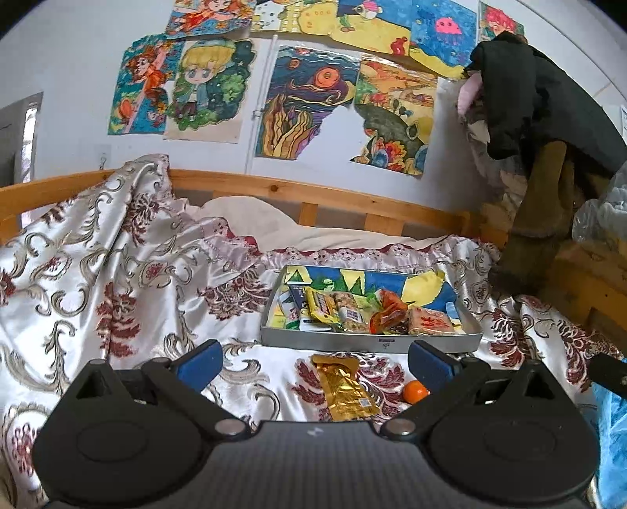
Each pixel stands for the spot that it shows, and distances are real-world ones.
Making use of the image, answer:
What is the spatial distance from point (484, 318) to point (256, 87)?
2.828 ft

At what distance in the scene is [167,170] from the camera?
728 millimetres

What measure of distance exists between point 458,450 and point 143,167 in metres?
0.737

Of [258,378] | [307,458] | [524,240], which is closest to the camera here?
[307,458]

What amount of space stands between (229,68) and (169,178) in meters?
0.391

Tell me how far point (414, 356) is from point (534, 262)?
516 mm

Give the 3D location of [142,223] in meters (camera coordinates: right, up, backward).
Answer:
(-0.389, 0.109, -0.562)

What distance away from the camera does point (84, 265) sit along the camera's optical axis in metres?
0.338

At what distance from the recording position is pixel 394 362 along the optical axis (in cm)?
39.5

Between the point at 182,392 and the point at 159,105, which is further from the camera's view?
the point at 159,105

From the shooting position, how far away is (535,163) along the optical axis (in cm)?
44.8

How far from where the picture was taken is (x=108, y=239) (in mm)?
416

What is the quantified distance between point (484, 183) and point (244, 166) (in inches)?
31.50

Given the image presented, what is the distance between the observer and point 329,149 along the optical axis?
0.817m

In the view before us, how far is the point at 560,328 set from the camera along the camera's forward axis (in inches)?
14.77

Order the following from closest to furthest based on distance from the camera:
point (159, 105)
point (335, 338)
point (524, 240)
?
point (335, 338) < point (524, 240) < point (159, 105)

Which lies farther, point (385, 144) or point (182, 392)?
point (385, 144)

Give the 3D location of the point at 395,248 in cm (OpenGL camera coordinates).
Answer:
(20.5, 6.0, -73.3)

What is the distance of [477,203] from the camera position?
0.877 metres

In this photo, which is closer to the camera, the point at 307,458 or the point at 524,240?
the point at 307,458

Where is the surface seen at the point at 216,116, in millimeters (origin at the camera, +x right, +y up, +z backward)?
(-303, 476, -758)

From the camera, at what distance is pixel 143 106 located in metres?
0.719

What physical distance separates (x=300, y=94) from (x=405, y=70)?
34.8 cm
